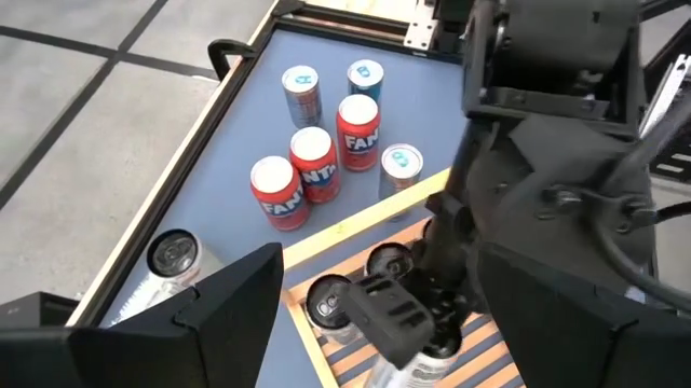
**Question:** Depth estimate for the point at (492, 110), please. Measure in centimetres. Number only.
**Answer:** 16.0

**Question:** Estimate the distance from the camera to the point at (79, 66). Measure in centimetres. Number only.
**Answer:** 175.4

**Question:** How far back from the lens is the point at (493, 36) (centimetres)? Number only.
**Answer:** 16.6

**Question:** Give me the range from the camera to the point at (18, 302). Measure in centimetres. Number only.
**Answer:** 72.7

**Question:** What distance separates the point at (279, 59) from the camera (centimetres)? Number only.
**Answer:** 71.4

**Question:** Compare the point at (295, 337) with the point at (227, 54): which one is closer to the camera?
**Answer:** point at (295, 337)

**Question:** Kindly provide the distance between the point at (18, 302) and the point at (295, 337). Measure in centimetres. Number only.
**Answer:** 67.5

